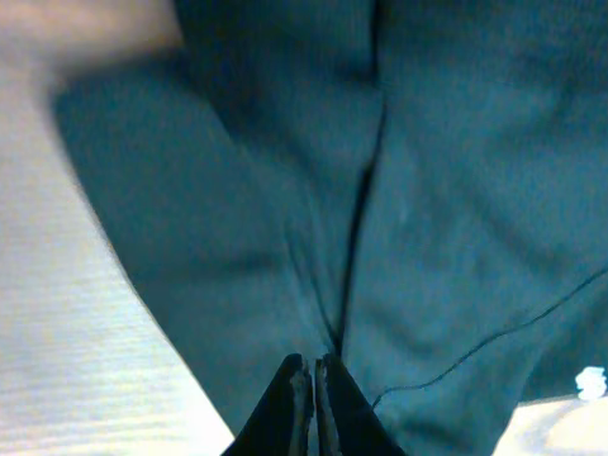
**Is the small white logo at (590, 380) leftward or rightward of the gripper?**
Right.

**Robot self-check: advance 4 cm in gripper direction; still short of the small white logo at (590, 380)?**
Yes.

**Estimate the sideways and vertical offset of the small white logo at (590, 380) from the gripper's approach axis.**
15.0 cm right; 9.8 cm down.

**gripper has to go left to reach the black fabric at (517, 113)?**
No.

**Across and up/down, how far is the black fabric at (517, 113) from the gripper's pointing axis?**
8.0 cm right; 4.3 cm up.

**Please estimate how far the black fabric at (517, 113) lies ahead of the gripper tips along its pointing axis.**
9.2 cm.

